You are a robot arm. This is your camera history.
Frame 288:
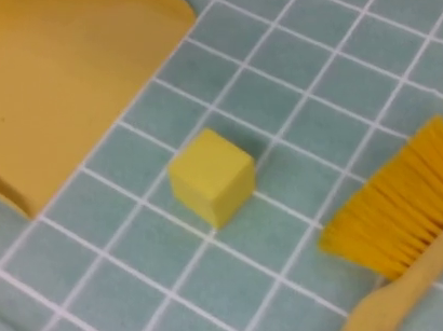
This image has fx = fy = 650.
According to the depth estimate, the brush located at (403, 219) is 35.5 cm from the camera.
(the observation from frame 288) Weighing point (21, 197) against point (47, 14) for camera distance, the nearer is point (21, 197).
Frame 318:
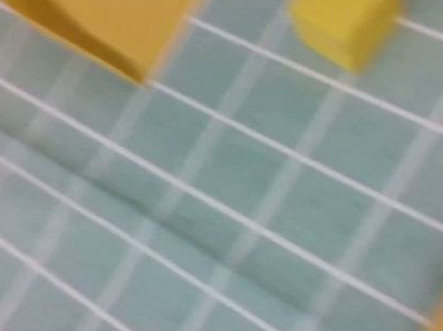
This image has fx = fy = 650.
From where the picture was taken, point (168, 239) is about 31.9 cm away.
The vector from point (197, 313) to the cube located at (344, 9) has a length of 15.3 cm.
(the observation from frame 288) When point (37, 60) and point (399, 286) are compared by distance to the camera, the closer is point (399, 286).
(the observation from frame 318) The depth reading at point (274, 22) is 33.5 cm.
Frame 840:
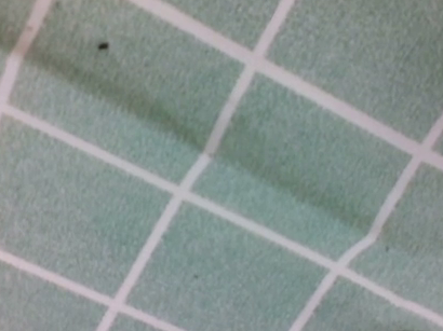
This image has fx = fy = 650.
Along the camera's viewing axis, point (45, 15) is 14.8 cm out.
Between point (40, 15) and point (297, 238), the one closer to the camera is point (40, 15).
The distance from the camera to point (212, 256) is 17.2 cm.
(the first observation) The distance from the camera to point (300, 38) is 43.5 cm.
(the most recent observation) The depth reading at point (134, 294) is 17.5 cm.
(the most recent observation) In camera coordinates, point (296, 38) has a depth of 15.2 cm.
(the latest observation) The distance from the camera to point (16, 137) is 15.7 cm.
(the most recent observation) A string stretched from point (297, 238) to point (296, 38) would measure 5.2 cm.
